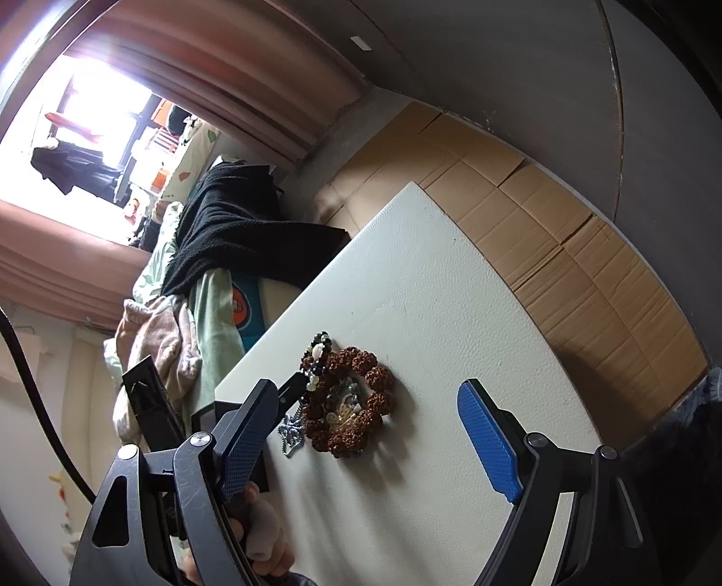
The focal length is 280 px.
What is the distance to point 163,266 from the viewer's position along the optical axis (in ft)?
3.07

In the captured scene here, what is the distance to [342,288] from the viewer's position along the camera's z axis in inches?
10.56

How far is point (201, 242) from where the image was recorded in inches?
25.97

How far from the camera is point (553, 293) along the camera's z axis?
50.2 cm

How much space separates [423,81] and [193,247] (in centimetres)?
93.0

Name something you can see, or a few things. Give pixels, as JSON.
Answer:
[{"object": "bracelets", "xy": [357, 401]}]

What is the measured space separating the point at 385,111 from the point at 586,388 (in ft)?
4.33

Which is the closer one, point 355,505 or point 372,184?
point 355,505

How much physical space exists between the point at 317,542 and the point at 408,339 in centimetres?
22.5

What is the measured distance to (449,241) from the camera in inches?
7.89

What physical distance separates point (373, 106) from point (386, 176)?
59.4 centimetres

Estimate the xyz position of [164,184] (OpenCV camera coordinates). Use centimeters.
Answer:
(-126.3, -79.3, 128.0)

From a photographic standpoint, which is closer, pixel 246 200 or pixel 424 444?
pixel 424 444

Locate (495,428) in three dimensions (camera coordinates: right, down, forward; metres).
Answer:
(0.043, 0.039, 0.079)

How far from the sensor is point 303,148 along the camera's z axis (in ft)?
4.29

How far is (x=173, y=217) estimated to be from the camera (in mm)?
1104

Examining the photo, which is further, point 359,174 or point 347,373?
point 359,174

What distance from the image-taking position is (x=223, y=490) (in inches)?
2.41
